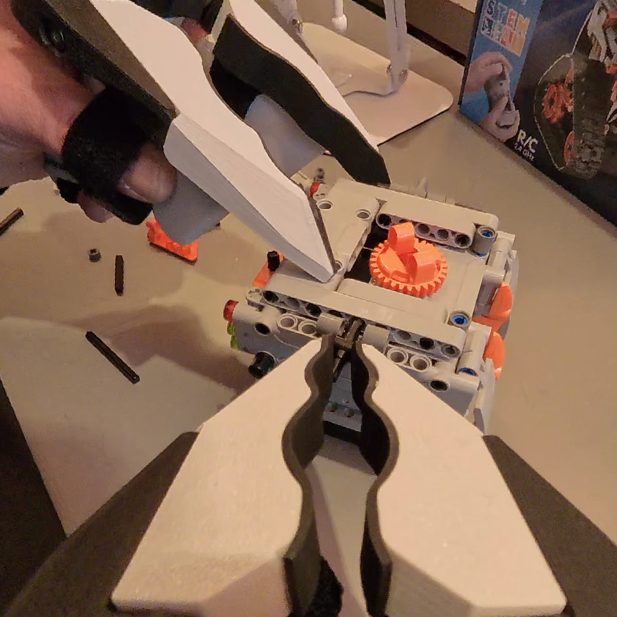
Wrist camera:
Depth of point (295, 201) from the viewer in centimetres? Digits only.
=> 16
What's the depth of point (23, 504) in this frame in centimetres? Digits only.
=> 20
How far off is point (171, 103) from whoever took this picture in centimetres? Digits only.
=> 15
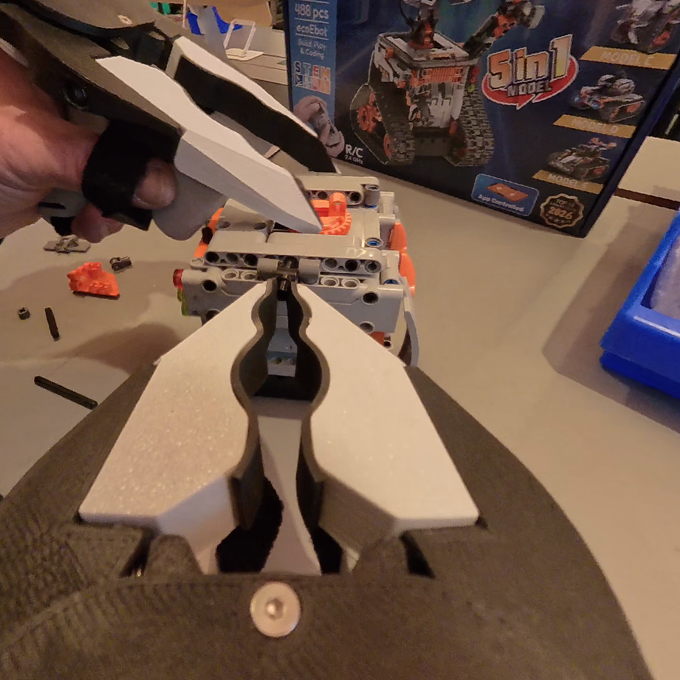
Depth of point (549, 70) from the viewer in centimetres? Digits only.
=> 31
What's the depth of point (593, 421) in this frame in centimetres? Digits only.
=> 25
How far off is point (40, 429) from whoever took this picture in centimetres? Digits only.
=> 21
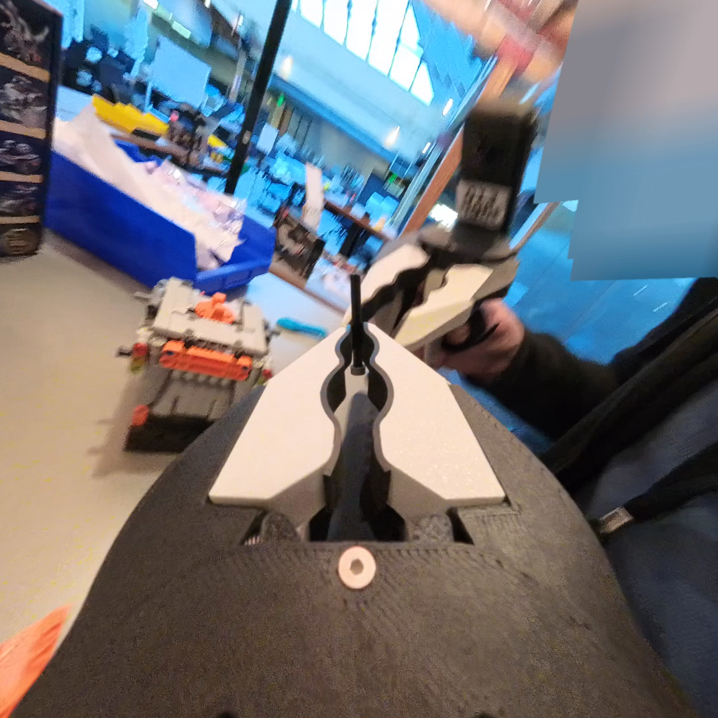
Depth of point (158, 100) from the viewer in centimetres? Digits only.
=> 453
What's the depth of point (221, 146) in this frame in centimetres? Digits only.
=> 327
How far off is point (352, 268) from whoever took this picture in centimetres? Digits only.
=> 250
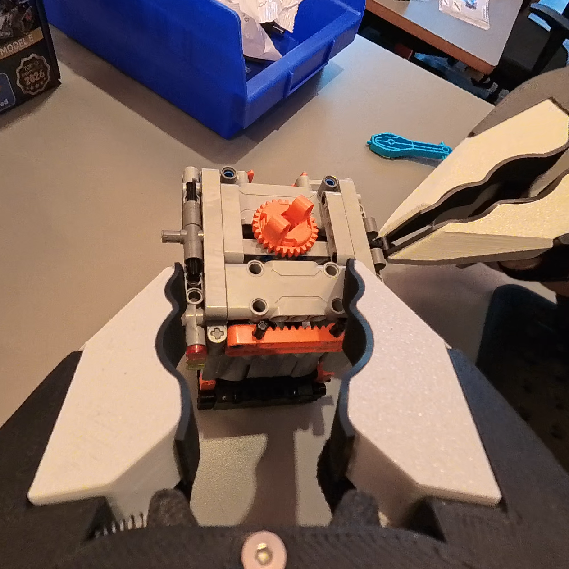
Depth of point (451, 72) from the viewer in centimetres? Digits only.
=> 228
What's the depth of point (417, 31) in this frame in centimetres? Digits only.
=> 131
How far off is point (146, 154) from whoever took this picture in centimetres? Digits only.
=> 30
